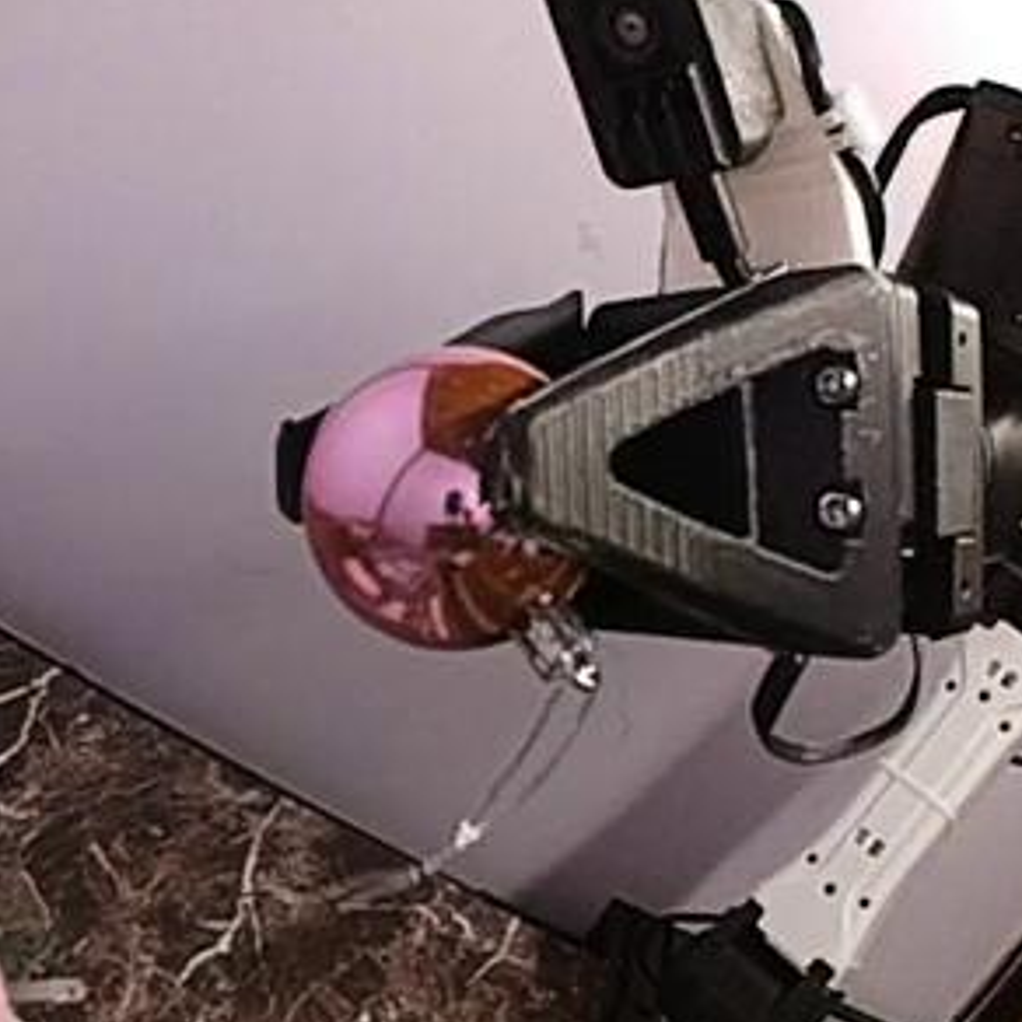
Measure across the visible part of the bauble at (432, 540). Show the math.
True size ≈ 4.3 cm
Opposite edges: (402, 365), (452, 648)
Size in the image = √((452 - 402)² + (648 - 365)²) = 287 px
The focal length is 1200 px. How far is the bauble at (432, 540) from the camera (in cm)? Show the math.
Depth = focal length · true size / size in the image = 1200 · 4.3 / 287 = 18.0 cm
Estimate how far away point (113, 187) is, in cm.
74.5
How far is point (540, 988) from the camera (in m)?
0.701
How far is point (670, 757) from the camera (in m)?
0.795
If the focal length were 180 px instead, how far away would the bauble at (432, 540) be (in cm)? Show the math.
Depth = focal length · true size / size in the image = 180 · 4.3 / 287 = 2.7 cm
